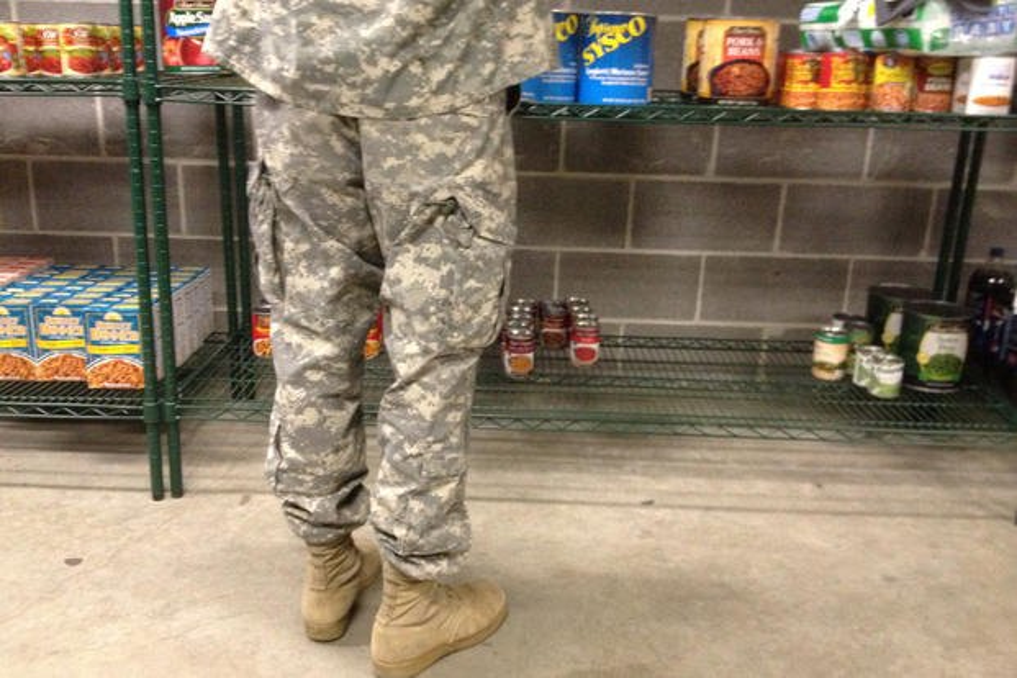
The camouflage trousers at (334, 292) is at a depth of 2.17 metres.
In this image, the depth of the red label can at (842, 81) is roughly 2.65 metres.
From the lens, the tan combat boot at (334, 587) is about 2.38 metres away.
